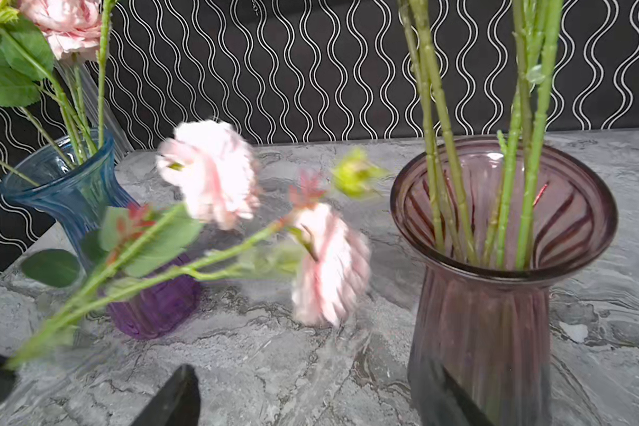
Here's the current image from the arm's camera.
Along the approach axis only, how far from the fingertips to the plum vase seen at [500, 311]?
Estimated 6.9 cm.

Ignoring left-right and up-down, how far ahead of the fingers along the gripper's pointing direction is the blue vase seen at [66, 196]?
The blue vase seen at [66, 196] is 21.2 cm ahead.

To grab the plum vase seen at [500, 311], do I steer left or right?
Right, as far as I can tell.

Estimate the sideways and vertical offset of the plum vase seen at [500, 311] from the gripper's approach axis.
Aligning the claw with the plum vase seen at [500, 311] in the gripper's own frame takes 9.9 cm right and 4.8 cm down.

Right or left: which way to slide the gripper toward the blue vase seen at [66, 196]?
Left, no doubt.

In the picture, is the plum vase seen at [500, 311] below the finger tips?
No.

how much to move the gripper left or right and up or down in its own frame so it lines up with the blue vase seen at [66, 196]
The in-plane displacement from the gripper axis to the blue vase seen at [66, 196] amounts to 20.8 cm left and 6.5 cm down.

